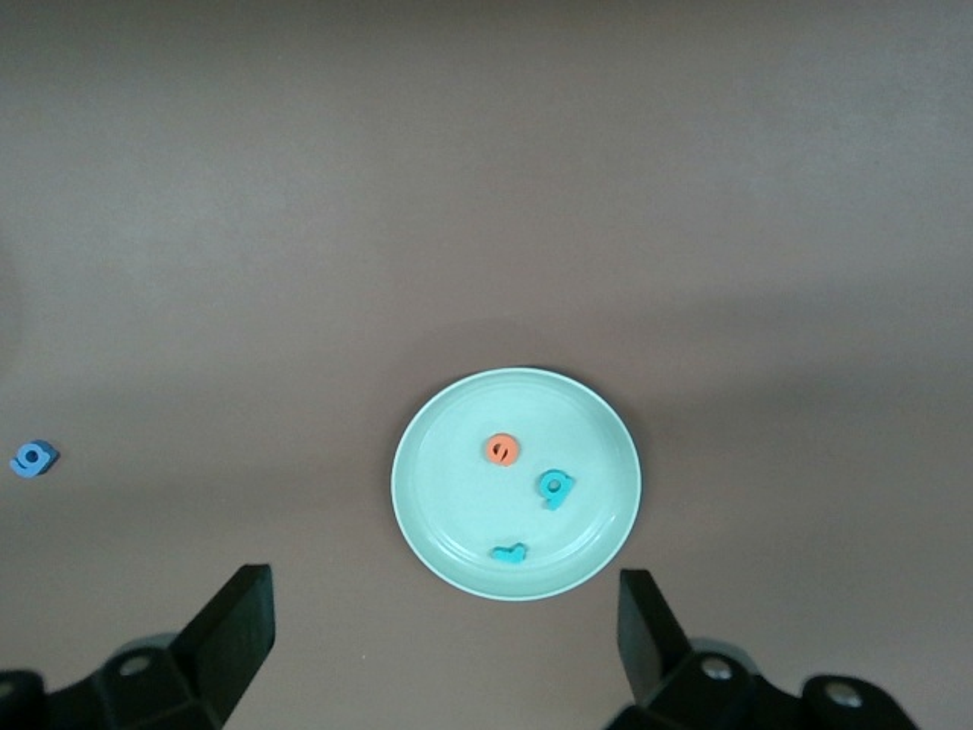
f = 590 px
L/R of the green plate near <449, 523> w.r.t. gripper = left
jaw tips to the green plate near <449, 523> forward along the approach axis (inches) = 12.7
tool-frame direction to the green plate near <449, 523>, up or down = down
